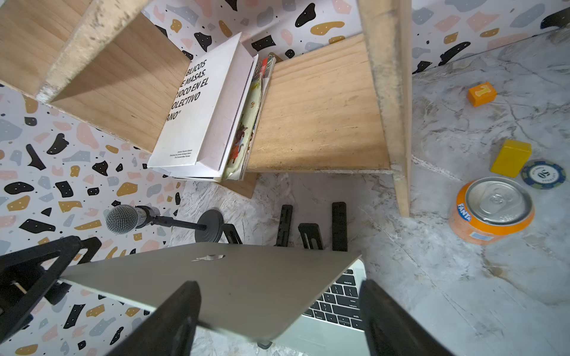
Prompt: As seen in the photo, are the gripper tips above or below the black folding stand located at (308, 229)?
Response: below

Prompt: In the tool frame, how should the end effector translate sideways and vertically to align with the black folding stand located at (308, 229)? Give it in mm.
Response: 35 millimeters right, 96 millimeters down

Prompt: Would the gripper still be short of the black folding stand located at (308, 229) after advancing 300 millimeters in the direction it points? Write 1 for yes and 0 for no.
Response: 0

